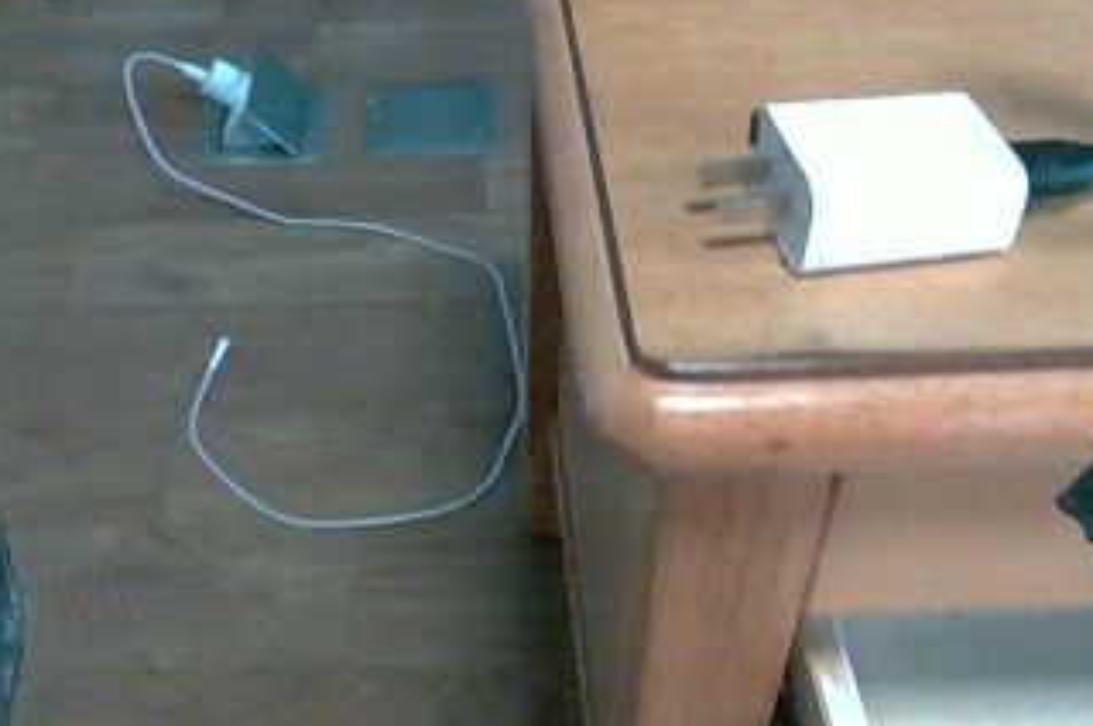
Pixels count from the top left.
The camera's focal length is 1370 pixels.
[request] How long is the white plug at x=858, y=179 from one end to the other (centimetres)? Answer in JSON.
[reply] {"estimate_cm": 5.7}
[request] what depth is the white plug at x=858, y=179 at
In centimetres, please. Answer in JSON.
[reply] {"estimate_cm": 28.0}
[request] Could you tell me the width of the white plug at x=858, y=179 (centimetres)? Answer in JSON.
[reply] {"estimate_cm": 3.7}
